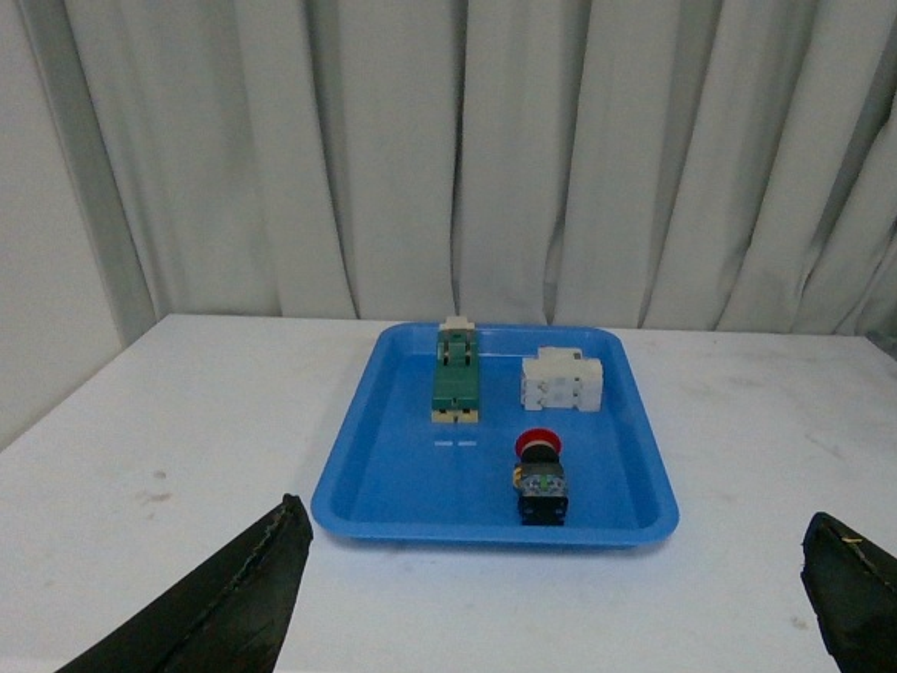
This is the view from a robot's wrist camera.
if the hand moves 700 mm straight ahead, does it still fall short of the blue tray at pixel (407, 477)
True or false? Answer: False
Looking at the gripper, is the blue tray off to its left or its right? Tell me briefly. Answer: Looks like left.
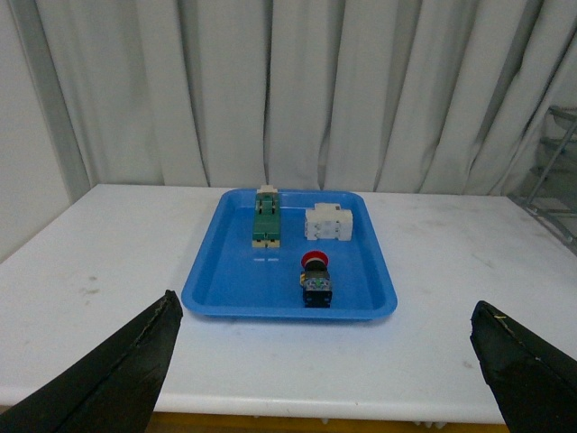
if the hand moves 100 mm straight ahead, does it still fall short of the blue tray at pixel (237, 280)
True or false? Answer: True
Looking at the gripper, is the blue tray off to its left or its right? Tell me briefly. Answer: Looks like left.
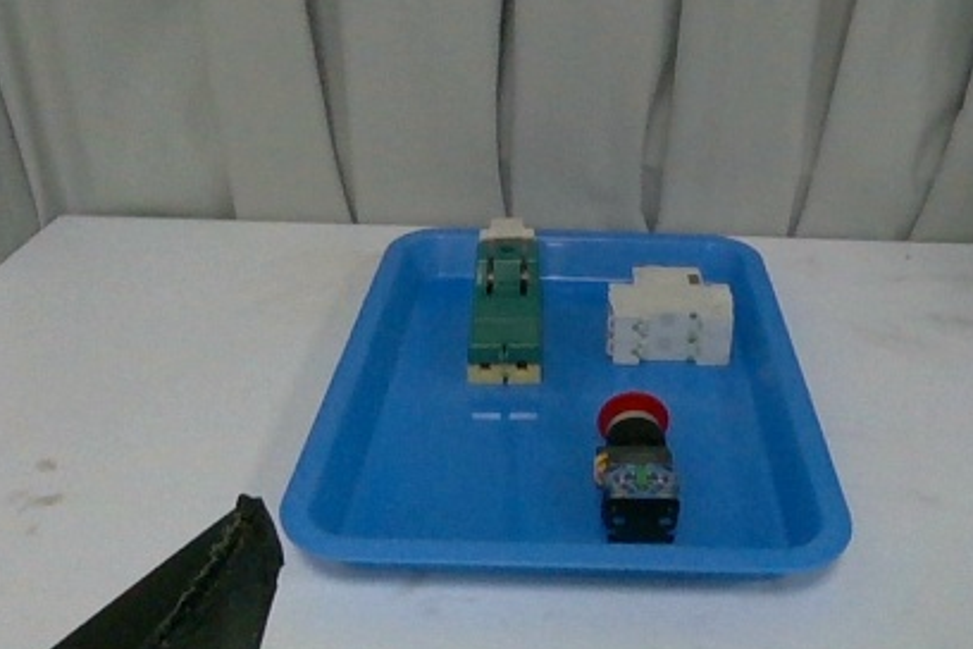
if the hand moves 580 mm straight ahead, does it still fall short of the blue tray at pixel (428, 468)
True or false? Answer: False
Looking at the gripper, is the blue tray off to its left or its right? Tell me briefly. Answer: Looks like left.
